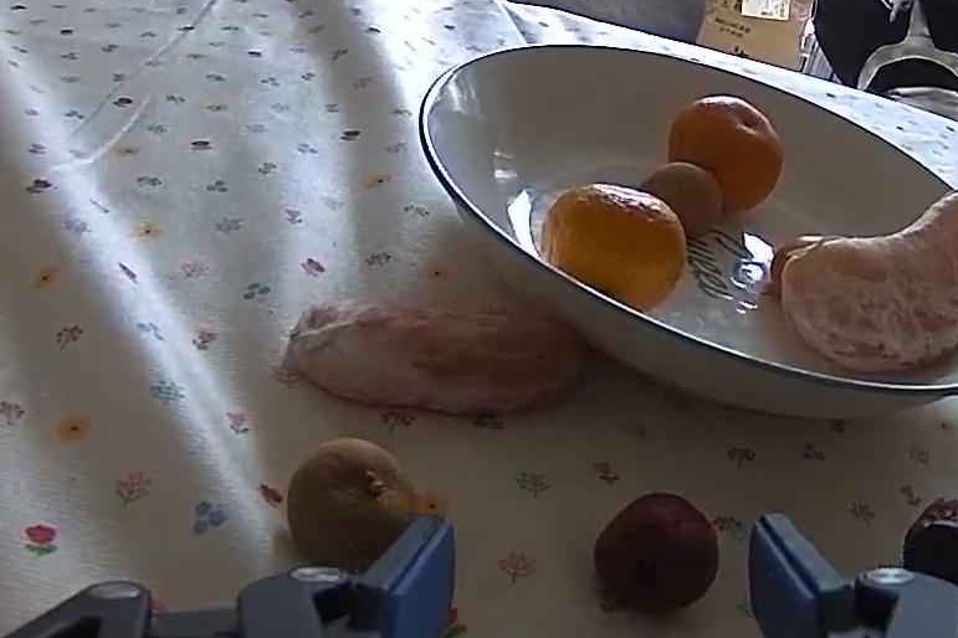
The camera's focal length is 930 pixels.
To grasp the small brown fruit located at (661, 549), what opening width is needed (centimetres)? 2.6 centimetres.
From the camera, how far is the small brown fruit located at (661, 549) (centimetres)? 18.3 centimetres.
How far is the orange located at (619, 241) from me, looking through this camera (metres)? 0.246 metres.
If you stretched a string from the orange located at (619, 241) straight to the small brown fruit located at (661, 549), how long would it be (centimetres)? 9.3 centimetres.
